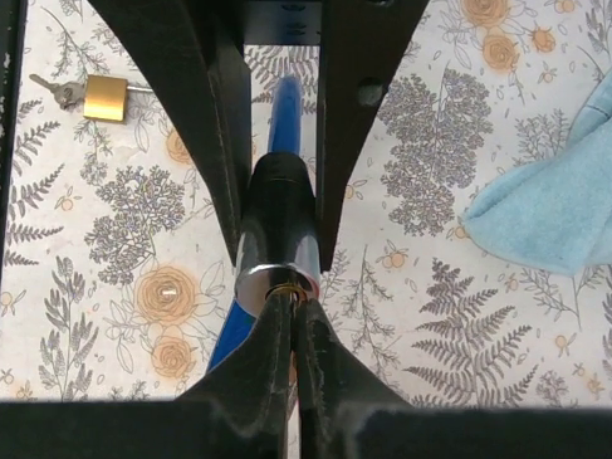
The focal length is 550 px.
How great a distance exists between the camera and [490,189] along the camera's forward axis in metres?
0.405

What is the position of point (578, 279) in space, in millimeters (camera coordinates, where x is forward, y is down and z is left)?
(413, 38, -207)

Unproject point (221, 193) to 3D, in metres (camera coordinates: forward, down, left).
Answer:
(0.168, -0.011, 0.026)

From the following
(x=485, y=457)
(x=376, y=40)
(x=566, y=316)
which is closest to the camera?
(x=485, y=457)

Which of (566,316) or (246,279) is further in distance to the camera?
(566,316)

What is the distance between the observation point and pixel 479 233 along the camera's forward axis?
38.8 cm

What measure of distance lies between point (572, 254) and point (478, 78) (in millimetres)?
149

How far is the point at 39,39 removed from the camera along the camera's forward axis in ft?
1.229

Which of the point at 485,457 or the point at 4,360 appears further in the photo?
the point at 4,360

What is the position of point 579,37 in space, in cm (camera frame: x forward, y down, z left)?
(43.6, -15.3, -21.8)

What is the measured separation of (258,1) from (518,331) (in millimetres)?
334

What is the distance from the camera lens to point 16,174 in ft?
1.189

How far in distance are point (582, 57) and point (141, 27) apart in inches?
16.43

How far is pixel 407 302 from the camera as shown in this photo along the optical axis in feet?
1.284

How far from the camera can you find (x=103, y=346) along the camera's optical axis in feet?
1.174

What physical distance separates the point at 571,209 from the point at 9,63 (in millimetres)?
401

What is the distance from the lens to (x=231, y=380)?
0.286 feet

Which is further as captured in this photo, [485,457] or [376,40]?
[376,40]

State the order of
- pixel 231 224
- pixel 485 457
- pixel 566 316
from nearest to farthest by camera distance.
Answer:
1. pixel 485 457
2. pixel 231 224
3. pixel 566 316

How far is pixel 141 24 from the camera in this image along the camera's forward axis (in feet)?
0.385

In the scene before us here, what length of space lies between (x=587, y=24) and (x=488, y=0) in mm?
85

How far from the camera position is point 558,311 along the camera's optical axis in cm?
40.8

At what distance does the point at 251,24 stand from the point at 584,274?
0.350 m
